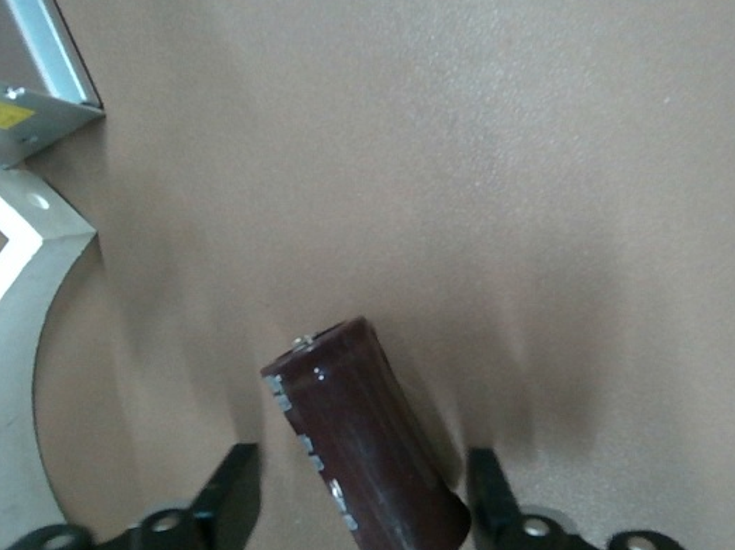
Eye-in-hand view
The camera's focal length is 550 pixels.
(1) what depth is pixel (162, 386) at
a: 6.7 inches b: 14.6 inches c: 9.8 inches
Solution: a: 6.7 inches
(2) How far off is the dark brown electrolytic capacitor located at (365, 469) from whoever took this picture?
a: 5.1 inches b: 1.1 inches c: 3.0 inches d: 1.8 inches
Solution: a: 5.1 inches
(3) Find the depth of pixel (565, 455).
a: 15.0 inches b: 3.5 inches c: 9.2 inches d: 5.7 inches
Solution: d: 5.7 inches
